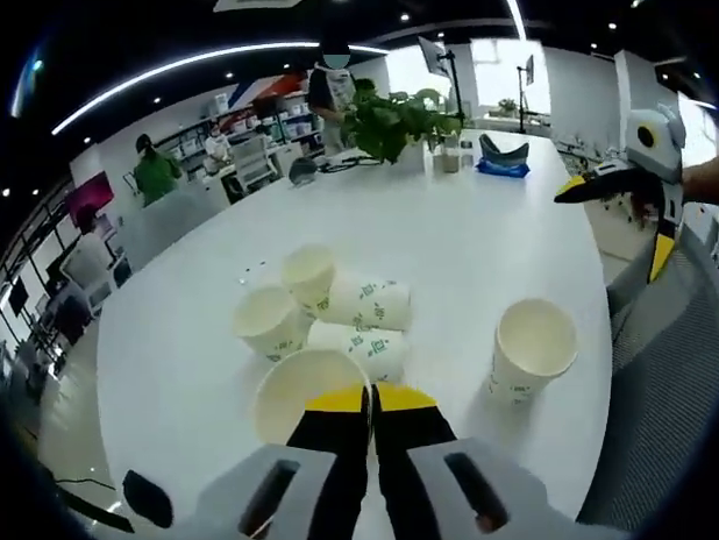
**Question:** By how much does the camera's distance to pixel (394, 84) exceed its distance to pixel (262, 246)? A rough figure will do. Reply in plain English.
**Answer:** Around 160 in deeper.

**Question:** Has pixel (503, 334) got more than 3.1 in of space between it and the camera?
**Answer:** yes

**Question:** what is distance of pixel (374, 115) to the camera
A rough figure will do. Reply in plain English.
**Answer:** It's roughly 24 in from the lens.

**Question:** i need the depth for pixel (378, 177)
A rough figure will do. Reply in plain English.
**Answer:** The depth is 31 in.

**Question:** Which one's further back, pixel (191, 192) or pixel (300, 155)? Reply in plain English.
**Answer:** I think pixel (300, 155).

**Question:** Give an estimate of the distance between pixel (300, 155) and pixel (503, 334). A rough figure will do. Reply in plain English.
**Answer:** Just about 132 in.

